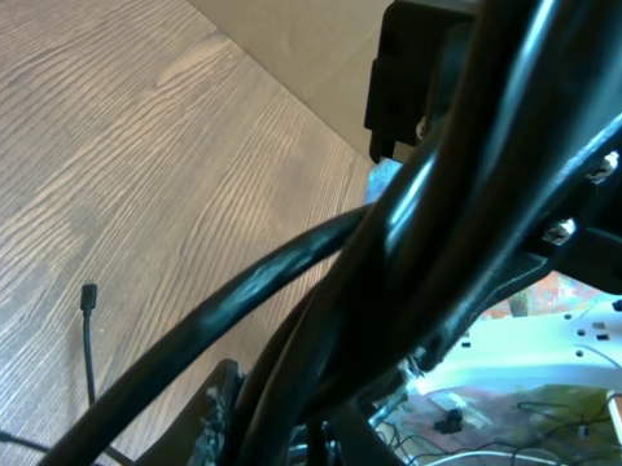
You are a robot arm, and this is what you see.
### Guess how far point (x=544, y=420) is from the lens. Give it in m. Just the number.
1.472

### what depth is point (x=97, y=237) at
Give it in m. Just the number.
0.456

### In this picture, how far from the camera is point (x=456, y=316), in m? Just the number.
0.073

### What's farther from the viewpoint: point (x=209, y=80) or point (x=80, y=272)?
point (x=209, y=80)

